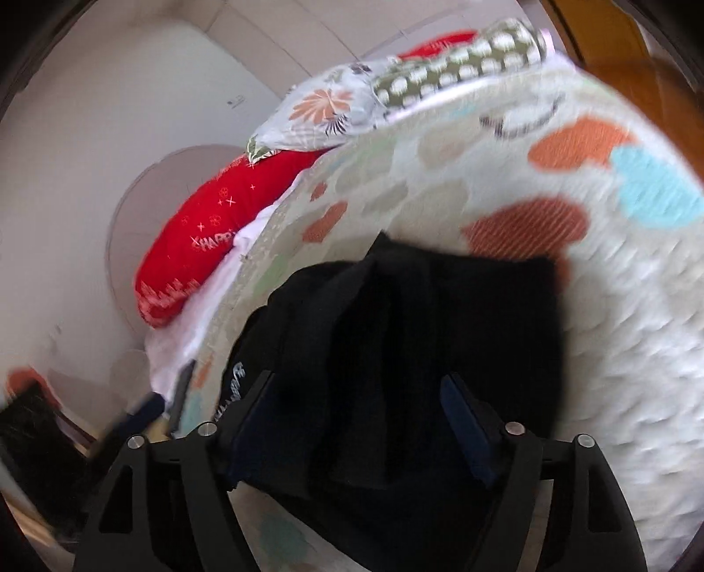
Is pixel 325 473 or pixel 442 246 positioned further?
pixel 442 246

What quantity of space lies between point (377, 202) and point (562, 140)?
0.223 metres

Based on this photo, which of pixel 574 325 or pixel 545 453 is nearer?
pixel 545 453

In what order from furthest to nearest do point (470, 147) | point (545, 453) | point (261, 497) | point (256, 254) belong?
point (256, 254) → point (470, 147) → point (261, 497) → point (545, 453)

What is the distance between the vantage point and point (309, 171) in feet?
2.110

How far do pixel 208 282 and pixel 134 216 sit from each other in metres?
1.048

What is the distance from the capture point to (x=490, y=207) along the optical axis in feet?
0.586

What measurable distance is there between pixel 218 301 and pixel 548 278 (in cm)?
60.2

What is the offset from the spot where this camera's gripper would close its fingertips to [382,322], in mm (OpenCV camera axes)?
(11, -27, 9)

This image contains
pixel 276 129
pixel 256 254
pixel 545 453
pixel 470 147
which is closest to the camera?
pixel 545 453

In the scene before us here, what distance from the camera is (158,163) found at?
4.057 feet

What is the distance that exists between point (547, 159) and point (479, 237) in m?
0.097

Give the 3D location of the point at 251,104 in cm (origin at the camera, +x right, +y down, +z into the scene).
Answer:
(-91.4, -168.3, 170.2)

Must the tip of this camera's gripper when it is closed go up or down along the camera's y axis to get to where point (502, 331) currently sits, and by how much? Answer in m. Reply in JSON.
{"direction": "up", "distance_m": 0.023}

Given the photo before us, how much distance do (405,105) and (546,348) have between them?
58.5 cm

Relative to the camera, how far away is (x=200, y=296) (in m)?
0.785

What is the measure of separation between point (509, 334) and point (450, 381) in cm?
4.5

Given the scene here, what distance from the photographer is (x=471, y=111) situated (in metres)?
0.295

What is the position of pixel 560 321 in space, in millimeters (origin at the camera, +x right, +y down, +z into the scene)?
(105, 9, 113)

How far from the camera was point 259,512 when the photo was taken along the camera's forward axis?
0.538 feet

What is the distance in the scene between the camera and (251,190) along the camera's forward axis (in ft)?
2.356

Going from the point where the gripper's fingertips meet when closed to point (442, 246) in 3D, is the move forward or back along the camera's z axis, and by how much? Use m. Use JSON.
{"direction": "forward", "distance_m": 0.067}

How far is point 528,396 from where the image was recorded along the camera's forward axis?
0.103 meters

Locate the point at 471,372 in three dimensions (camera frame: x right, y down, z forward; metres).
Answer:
(0.055, 0.033, 0.121)

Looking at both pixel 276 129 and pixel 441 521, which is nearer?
pixel 441 521

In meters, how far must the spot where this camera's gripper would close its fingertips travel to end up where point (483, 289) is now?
0.079

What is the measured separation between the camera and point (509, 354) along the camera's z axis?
11.5 cm
